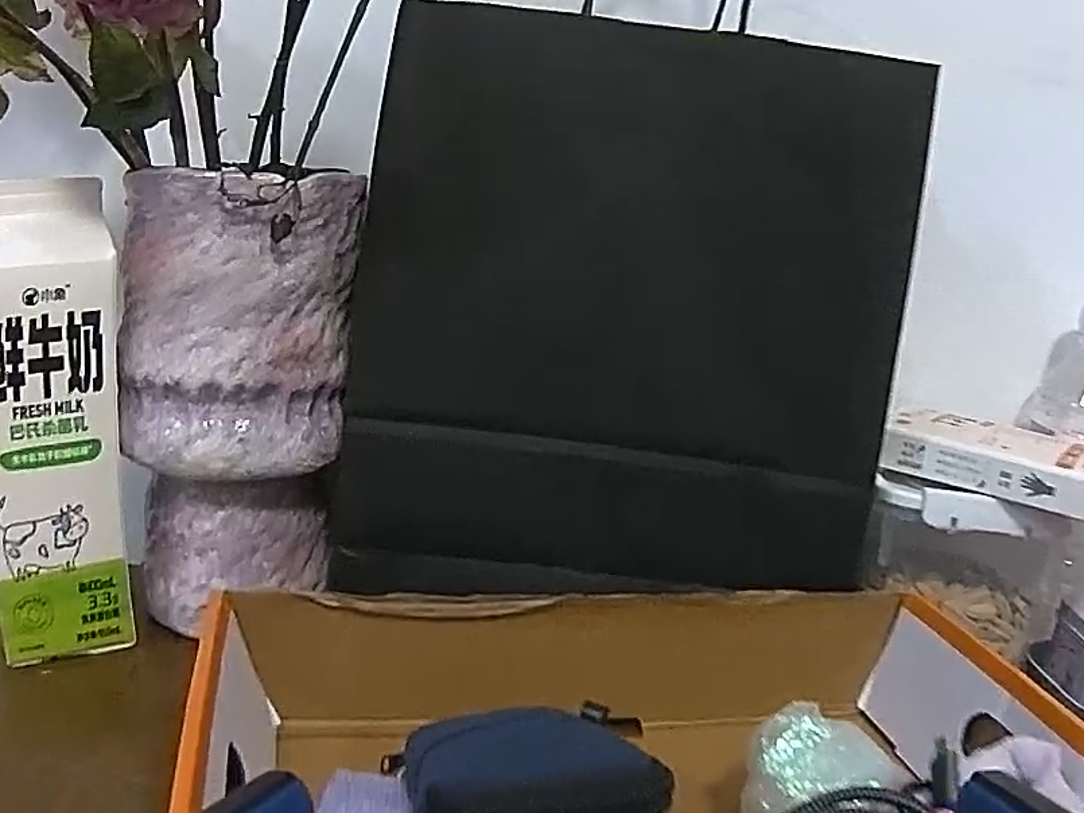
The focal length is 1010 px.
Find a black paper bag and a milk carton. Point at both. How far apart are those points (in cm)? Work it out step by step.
Black paper bag: at (636, 264), depth ≈ 44.4 cm
Milk carton: at (45, 306), depth ≈ 39.2 cm
Difference across the image ≈ 26.9 cm
Depth difference = 44.4 − 39.2 = 5.2 cm
Total distance = √(difference across the image² + depth difference²) = √(26.9² + 5.2²) = 27.4 cm
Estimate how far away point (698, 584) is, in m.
0.487
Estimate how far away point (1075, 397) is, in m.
0.558
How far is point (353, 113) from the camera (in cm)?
51.6
